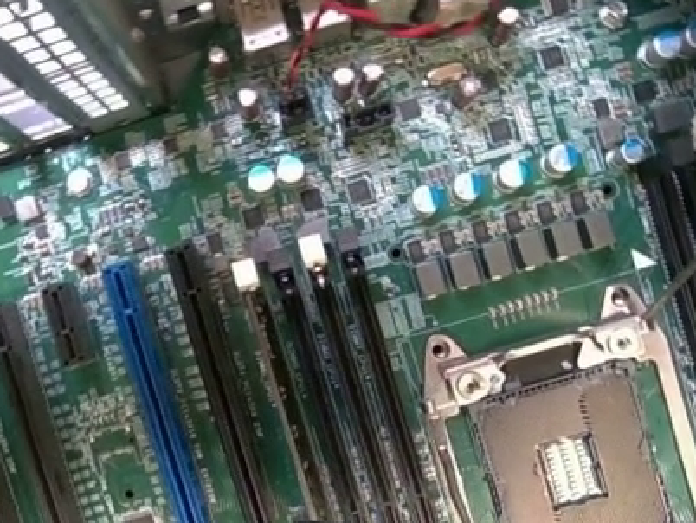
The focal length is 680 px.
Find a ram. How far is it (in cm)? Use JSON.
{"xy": [284, 387], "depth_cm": 21.2}
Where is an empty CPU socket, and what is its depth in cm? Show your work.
Pixel: (575, 466)
Edge pixels: (465, 496), (692, 435)
Size in the image = √((692 − 465)² + (496 − 435)²) = 235 px
Actual size ≈ 7.2 cm
Distance = focal length × actual size / size in the image = 680 × 7.2 / 235 = 20.8 cm
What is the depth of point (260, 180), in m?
0.20
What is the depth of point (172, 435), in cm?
20.7
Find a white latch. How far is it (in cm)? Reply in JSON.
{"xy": [248, 274], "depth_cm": 19.5}
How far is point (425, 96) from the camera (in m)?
0.21
